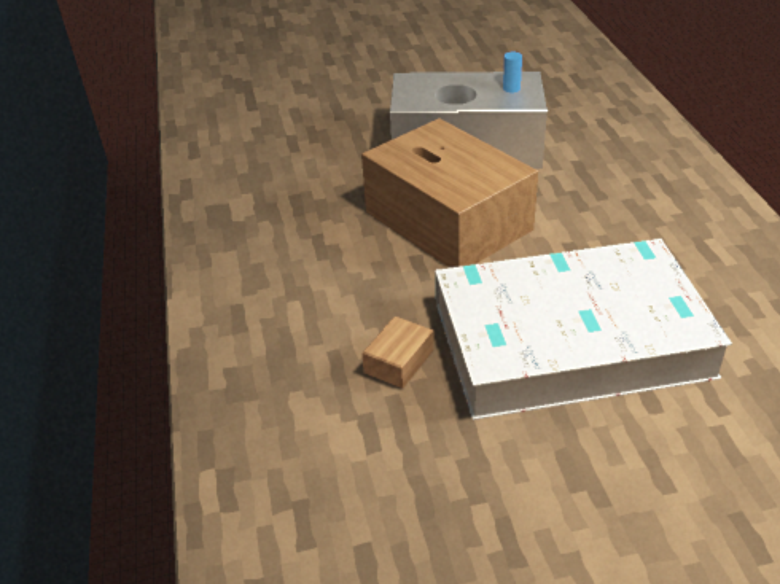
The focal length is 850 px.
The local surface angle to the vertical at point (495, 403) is 0°.
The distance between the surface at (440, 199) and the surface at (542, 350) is 6.1 inches.
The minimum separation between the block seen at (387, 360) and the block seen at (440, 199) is 3.4 inches.
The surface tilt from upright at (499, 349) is 90°.
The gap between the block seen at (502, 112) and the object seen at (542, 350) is 6.4 inches.
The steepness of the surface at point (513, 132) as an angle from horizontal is 90°.
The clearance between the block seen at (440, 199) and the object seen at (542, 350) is 1.2 inches.
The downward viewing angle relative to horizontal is 40°.
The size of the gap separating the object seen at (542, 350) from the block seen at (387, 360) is 0.5 inches.
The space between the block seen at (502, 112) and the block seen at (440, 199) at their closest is 0.4 inches.
